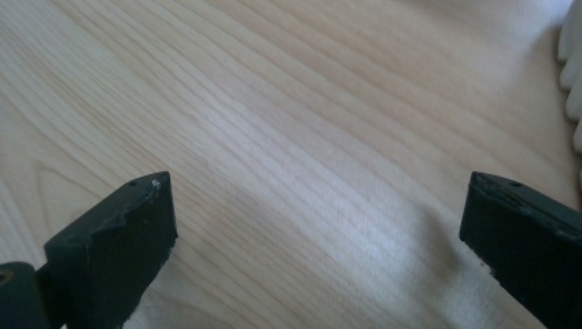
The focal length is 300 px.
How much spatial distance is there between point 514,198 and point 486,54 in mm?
100

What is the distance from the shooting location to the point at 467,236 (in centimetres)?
8.5

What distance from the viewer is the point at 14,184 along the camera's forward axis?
0.398 ft

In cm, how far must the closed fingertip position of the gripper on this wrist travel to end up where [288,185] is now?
1.1

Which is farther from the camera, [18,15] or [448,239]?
[18,15]

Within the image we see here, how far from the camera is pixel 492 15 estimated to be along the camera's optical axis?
150mm

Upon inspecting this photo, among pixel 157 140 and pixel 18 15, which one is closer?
pixel 157 140

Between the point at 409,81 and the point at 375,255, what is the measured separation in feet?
0.261

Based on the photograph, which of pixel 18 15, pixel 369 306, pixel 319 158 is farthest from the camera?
pixel 18 15

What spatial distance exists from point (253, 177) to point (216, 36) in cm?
8.0

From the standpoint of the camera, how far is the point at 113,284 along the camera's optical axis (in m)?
0.061

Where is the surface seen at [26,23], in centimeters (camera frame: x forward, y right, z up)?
(15.9, -14.1, 7.5)

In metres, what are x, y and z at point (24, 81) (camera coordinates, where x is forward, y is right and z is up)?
(0.143, -0.128, 0.040)

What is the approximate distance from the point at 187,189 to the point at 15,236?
66mm

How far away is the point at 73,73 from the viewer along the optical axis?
0.144 m

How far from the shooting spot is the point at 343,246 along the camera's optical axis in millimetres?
107

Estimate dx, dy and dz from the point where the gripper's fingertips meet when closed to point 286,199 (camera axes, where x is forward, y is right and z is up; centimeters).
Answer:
(0.2, -1.0, -0.7)

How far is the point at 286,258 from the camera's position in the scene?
0.106 m

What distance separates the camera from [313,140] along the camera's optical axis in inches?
4.90

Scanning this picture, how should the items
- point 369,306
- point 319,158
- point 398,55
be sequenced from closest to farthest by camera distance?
point 369,306, point 319,158, point 398,55

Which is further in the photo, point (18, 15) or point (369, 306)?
point (18, 15)

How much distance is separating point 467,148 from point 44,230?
16.9 cm

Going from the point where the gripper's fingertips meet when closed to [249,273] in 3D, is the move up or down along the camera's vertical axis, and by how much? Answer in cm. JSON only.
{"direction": "down", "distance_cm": 3.2}

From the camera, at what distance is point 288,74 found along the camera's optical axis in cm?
13.9

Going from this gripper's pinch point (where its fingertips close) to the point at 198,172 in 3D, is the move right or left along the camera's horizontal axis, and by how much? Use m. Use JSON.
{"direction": "left", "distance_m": 0.046}

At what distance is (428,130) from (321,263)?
7.1 centimetres

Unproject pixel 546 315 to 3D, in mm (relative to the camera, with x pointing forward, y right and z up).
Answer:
(64, 55, -33)
